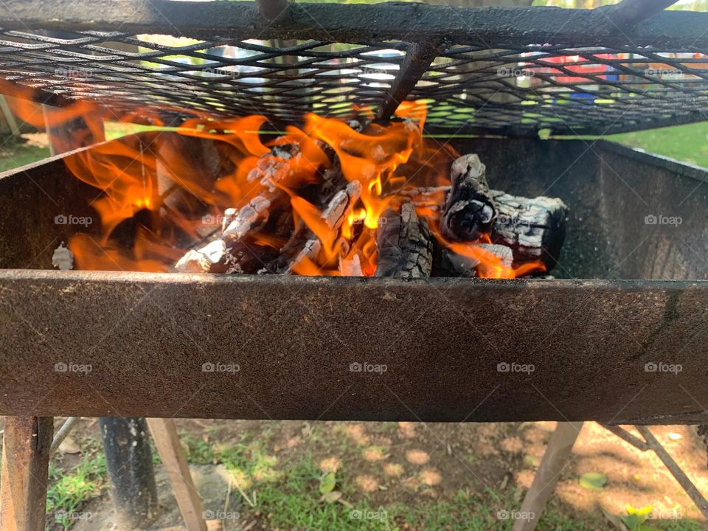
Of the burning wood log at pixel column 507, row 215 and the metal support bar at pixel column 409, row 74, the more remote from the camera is the burning wood log.
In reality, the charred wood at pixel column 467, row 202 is 5.1 cm wide.
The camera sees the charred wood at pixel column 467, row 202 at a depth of 67.5 cm.
